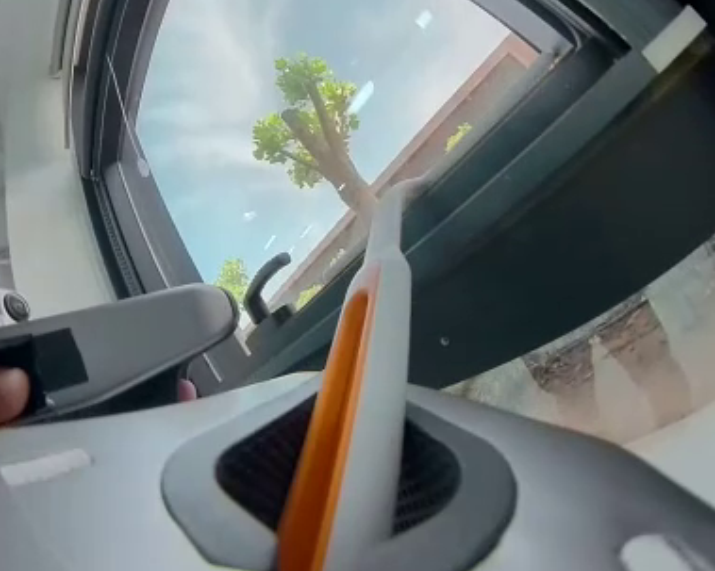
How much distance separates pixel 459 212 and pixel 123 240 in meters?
0.82

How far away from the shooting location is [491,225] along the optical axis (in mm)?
129

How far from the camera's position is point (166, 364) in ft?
0.31

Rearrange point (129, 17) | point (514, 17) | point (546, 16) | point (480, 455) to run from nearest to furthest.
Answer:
point (480, 455) < point (546, 16) < point (514, 17) < point (129, 17)

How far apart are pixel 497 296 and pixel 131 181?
96.3 cm

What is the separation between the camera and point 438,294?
15.3 cm

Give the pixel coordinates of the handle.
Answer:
(365, 343)

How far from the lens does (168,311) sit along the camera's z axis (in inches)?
3.79

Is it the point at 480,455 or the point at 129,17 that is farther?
the point at 129,17

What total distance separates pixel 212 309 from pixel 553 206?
15.2 centimetres

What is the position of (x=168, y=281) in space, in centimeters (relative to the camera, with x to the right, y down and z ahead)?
(-47.9, 0.4, 65.3)

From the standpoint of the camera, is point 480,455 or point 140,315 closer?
point 480,455

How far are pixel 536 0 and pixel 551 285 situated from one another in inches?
5.82

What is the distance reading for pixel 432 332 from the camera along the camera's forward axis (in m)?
0.17

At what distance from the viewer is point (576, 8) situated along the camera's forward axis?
0.07m

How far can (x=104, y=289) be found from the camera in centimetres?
59.7

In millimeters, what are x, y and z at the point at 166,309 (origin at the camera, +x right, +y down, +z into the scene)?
(-71, 11, 96)

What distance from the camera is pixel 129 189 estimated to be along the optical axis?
0.67 m
